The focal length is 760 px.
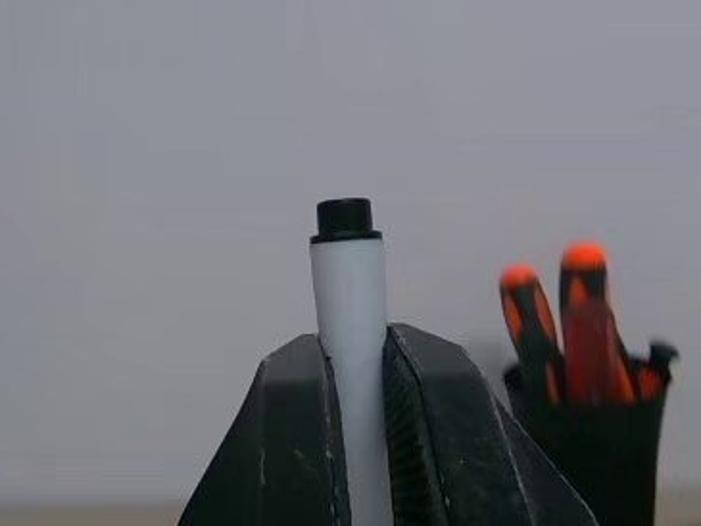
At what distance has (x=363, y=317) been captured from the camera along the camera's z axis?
93mm

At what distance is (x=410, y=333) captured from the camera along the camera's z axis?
9.3 centimetres

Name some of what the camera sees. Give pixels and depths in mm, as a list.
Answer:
- white marker [354, 327]: 93 mm

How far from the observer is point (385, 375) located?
9.2 centimetres

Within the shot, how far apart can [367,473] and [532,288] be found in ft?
1.13

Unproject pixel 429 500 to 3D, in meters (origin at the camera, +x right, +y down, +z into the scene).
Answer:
(0.007, 0.020, 0.065)

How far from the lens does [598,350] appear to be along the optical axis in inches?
14.69

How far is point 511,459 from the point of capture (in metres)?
0.07

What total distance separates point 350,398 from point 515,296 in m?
0.34

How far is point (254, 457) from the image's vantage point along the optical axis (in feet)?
0.23

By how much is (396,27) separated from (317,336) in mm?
392

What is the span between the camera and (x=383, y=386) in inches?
3.69

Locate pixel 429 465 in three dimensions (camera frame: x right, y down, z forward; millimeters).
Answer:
(7, 18, 67)

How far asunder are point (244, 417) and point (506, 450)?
2.6cm

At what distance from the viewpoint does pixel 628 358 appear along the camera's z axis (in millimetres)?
388
